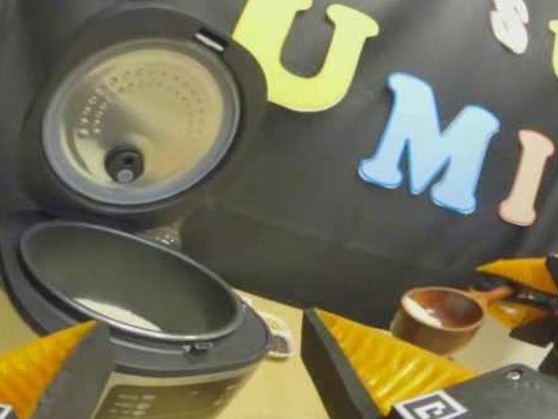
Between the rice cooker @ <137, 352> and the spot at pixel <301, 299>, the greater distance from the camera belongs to the spot at pixel <301, 299>.
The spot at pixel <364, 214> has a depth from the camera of 100.8 cm.
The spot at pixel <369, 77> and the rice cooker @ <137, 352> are 92.2 cm apart.
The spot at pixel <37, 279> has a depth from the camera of 24.8 cm.
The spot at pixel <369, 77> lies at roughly 95.3 cm from the camera.
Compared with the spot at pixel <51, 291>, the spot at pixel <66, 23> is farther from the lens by 45.8 cm.
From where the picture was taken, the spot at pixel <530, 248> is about 118.7 cm away.
